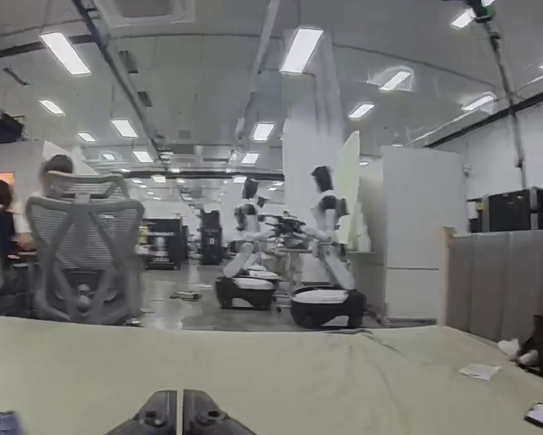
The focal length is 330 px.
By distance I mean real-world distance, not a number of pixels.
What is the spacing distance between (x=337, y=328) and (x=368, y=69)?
5745 millimetres

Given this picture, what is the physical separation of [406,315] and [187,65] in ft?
19.942

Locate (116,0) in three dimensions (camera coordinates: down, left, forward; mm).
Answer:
(-2291, 1404, 2749)

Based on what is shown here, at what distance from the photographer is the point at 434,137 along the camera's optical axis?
7.536 metres

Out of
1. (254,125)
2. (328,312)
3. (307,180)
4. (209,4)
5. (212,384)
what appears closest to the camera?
(212,384)

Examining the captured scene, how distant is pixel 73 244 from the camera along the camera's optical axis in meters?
1.172

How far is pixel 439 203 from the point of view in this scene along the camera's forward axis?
3.255m

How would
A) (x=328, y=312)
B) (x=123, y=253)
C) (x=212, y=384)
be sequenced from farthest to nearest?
(x=328, y=312) > (x=123, y=253) > (x=212, y=384)

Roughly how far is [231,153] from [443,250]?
7145 millimetres

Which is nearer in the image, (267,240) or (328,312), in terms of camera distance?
(328,312)

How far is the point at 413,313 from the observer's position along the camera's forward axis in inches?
125.63

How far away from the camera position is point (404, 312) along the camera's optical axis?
10.472ft

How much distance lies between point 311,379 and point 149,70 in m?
7.248

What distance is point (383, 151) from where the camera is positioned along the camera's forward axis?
3292 mm

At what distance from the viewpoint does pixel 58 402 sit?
0.431 meters

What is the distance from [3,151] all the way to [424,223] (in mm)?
7467

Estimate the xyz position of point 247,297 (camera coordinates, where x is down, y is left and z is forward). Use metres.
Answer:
(0.914, 0.261, 3.764)

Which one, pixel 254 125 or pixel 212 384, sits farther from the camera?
pixel 254 125

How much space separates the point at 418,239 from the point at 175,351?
9.833ft

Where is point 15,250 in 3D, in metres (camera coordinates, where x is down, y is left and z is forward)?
(0.157, 1.386, 1.449)

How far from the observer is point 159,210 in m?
7.156

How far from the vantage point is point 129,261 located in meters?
1.344

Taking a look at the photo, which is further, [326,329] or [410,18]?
[410,18]
